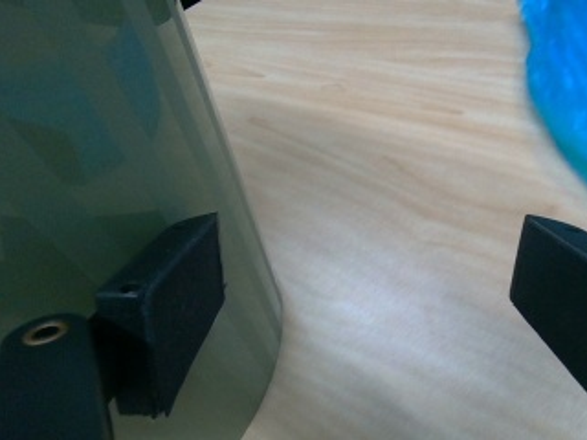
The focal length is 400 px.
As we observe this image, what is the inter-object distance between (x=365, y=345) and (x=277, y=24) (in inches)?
14.35

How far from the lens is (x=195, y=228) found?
90mm

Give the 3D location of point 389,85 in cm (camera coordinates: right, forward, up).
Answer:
(7.2, 29.1, 10.0)

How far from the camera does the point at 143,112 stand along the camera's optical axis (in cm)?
8.2

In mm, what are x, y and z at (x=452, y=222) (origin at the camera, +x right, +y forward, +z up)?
(80, 194, -1)

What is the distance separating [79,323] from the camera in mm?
65

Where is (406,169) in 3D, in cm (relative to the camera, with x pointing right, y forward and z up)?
(6.6, 22.8, 2.9)

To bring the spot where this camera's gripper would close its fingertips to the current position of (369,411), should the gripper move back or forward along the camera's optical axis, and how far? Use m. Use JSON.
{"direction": "forward", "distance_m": 0.037}

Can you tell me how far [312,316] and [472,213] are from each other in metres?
0.10

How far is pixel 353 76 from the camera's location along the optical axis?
0.31 metres

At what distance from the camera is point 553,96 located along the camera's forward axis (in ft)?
0.69

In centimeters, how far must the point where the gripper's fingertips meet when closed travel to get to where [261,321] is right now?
6.2

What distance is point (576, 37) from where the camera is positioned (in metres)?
0.22

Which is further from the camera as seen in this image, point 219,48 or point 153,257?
point 219,48

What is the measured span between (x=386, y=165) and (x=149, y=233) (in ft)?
0.57

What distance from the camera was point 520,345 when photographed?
14.8 centimetres

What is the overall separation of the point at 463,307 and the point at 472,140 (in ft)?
0.37

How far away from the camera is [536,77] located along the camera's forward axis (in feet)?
0.76

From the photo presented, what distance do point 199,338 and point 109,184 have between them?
0.116 ft

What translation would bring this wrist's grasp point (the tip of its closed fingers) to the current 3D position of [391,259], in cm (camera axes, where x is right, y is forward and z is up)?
(2.9, 7.9, -1.1)

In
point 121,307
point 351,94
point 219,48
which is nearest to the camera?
point 121,307

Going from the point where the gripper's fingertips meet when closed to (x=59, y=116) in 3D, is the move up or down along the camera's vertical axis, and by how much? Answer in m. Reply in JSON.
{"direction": "up", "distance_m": 0.026}

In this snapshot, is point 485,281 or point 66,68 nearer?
point 66,68

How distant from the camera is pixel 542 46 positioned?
24.0cm

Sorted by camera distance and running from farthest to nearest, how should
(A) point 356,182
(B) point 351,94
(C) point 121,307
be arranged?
(B) point 351,94 > (A) point 356,182 > (C) point 121,307

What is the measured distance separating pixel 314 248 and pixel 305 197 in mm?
40
